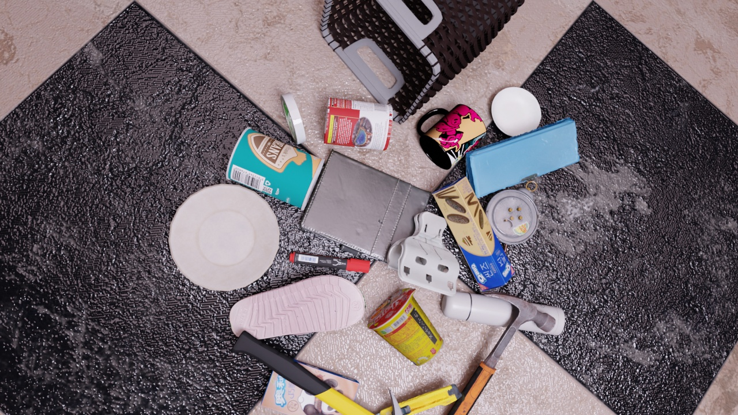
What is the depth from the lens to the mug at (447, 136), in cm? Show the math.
Edge pixels: (425, 153), (472, 108)
Real size across the view ~ 12.4 cm
Apparent size = sqrt((472 - 425)**2 + (153 - 108)**2) = 65 px
Focal length ~ 530 px
Depth = focal length * real size / apparent size = 530 * 12.4 / 65 = 101.1 cm
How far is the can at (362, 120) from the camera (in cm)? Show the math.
Edge pixels: (325, 120), (391, 128)
Real size across the view ~ 12.2 cm
Apparent size = sqrt((391 - 325)**2 + (128 - 120)**2) = 66 px
Depth = focal length * real size / apparent size = 530 * 12.2 / 66 = 98.0 cm
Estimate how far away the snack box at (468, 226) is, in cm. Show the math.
Edge pixels: (448, 184), (500, 286)
Real size across the view ~ 21.0 cm
Apparent size = sqrt((500 - 448)**2 + (286 - 184)**2) = 114 px
Depth = focal length * real size / apparent size = 530 * 21.0 / 114 = 97.6 cm
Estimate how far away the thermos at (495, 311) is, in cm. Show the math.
Edge pixels: (440, 302), (565, 322)
Real size across the view ~ 23.3 cm
Apparent size = sqrt((565 - 440)**2 + (322 - 302)**2) = 127 px
Depth = focal length * real size / apparent size = 530 * 23.3 / 127 = 97.2 cm
